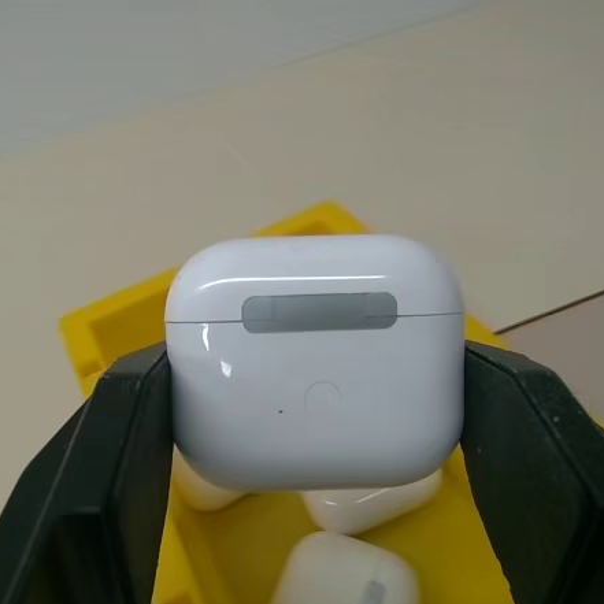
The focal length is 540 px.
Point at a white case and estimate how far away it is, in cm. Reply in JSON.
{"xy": [317, 348], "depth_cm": 8.5}
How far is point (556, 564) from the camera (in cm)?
6.4
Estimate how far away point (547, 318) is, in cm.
24.2
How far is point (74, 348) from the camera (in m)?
0.185
